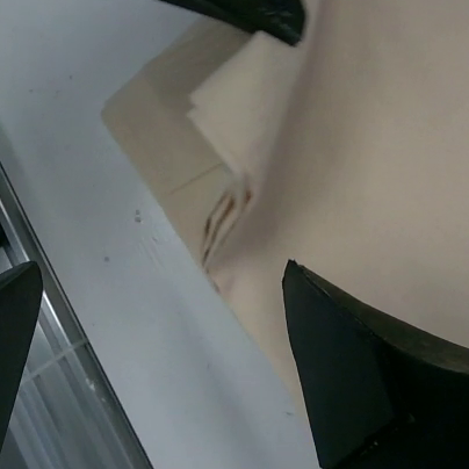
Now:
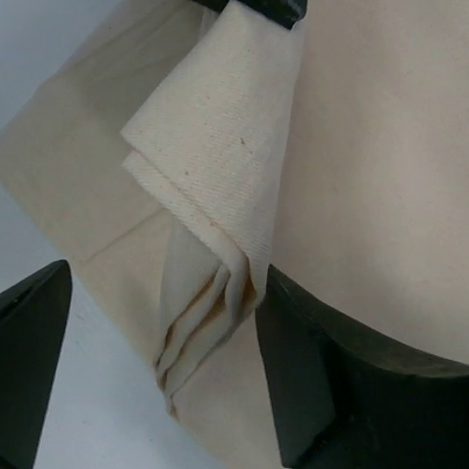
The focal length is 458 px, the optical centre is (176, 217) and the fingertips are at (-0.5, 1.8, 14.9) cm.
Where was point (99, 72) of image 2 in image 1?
[182, 59]
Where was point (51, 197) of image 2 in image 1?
[146, 145]
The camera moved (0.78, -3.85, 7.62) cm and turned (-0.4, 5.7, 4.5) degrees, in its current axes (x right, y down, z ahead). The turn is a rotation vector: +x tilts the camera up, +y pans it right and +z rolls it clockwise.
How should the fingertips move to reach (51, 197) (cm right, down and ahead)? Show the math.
Match in image 1: (146, 145)
Lens distortion: small
Corrected for the turn = (146, 145) rotated by (0.4, -5.7, -4.5) degrees = (94, 145)
Disparity in y = 145 - 197 = -52 px
Pixels from centre = 145 - 217 = -72 px
Depth = (focal length * move down - pixels from centre * move ahead) / disparity = (458 * (-3.85) - (-72) * 7.62) / (-52) = (-1763.3 - (-548.64)) / (-52) = -1214.66 / (-52) = 23.4 cm
Right of the camera = (x - centre x) * depth / focal length = (51 - 176) * 23.4 / 458 = -6.4 cm
Down from the camera = (y - centre y) * depth / focal length = (197 - 217) * 23.4 / 458 = -1.0 cm
From the fingertips = (right, down, depth) - fingertips = (-6.4, -1.0, 23.4) - (-0.5, 1.8, 14.9) = (-5.9, -2.8, 8.5) cm
Between the fingers? no
